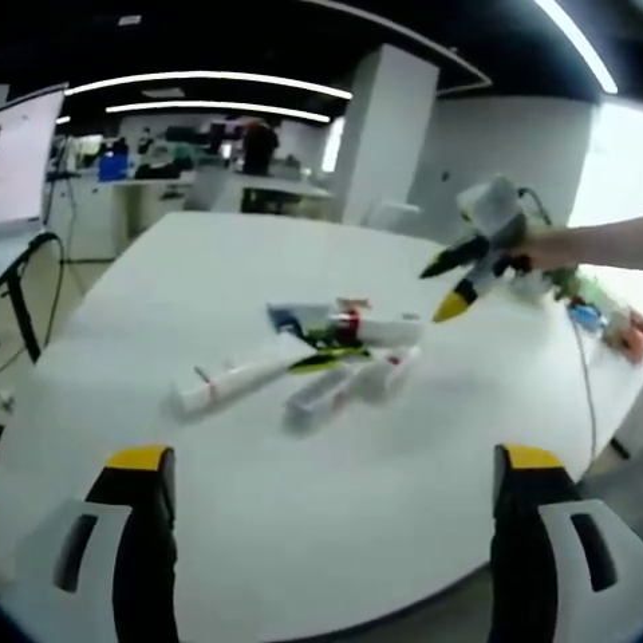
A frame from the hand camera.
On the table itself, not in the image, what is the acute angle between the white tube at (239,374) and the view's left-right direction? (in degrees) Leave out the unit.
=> 49
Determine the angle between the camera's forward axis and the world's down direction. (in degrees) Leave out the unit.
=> 59
